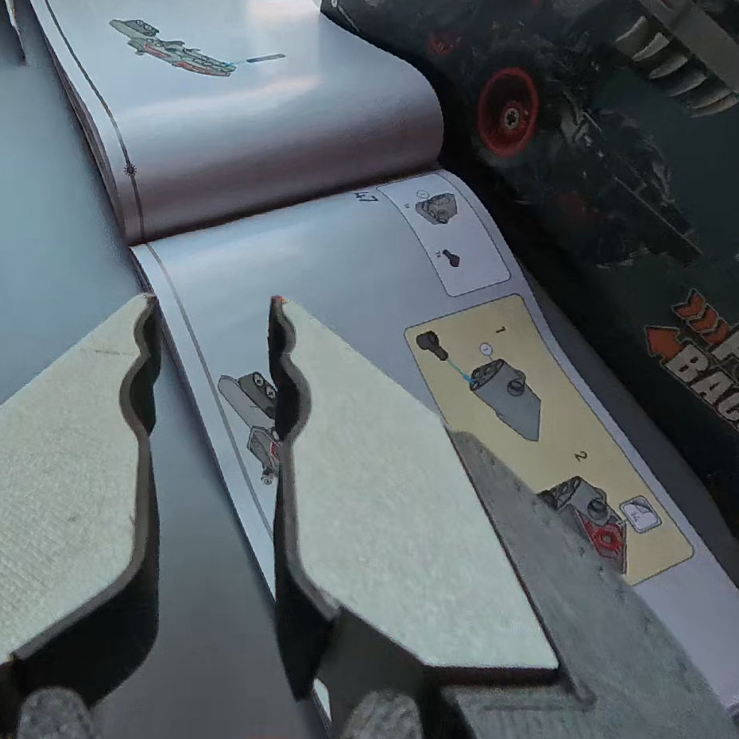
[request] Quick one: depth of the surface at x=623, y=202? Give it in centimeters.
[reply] Roughly 21.4 centimeters.
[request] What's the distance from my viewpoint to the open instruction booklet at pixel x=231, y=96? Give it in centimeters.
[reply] Maybe 22.5 centimeters.
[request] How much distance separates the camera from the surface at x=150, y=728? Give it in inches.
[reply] Around 5.8 inches.
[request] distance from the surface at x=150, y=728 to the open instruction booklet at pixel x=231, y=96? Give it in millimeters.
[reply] Straight line: 202 millimeters.
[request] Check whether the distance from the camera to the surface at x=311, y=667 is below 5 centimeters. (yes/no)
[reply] No.
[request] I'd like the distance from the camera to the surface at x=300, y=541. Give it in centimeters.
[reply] It's 7.7 centimeters away.
